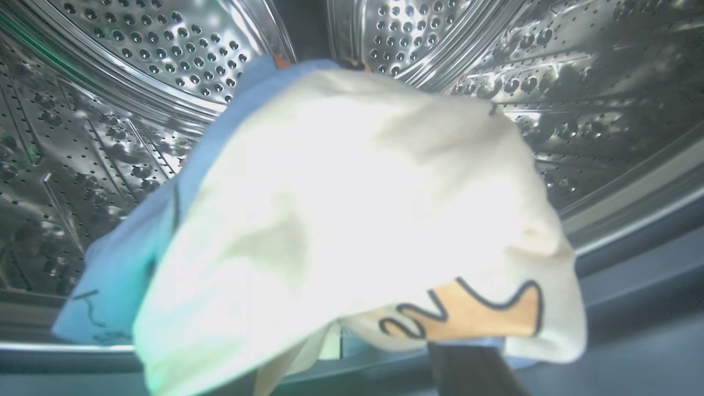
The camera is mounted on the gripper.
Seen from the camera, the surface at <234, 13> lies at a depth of 25 cm.
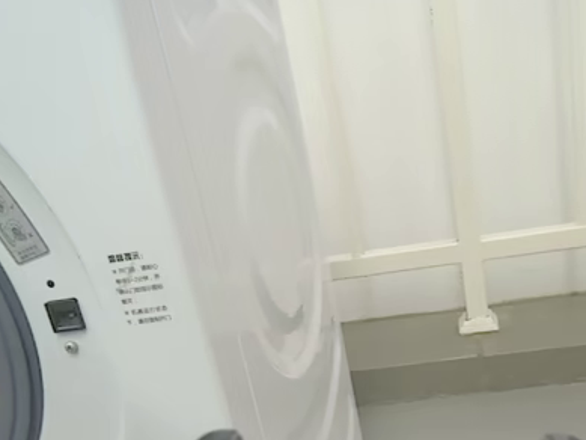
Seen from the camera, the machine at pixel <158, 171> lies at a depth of 45 cm.
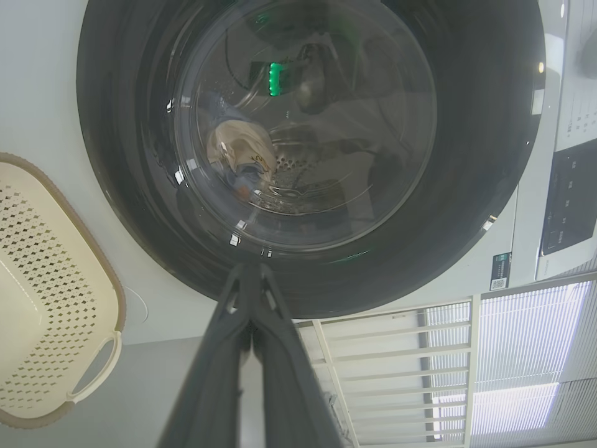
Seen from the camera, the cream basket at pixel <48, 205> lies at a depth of 38 cm.
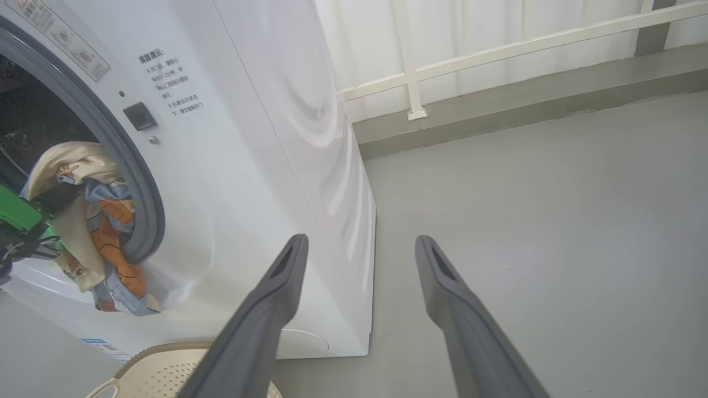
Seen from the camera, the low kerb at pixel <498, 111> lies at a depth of 96 cm.
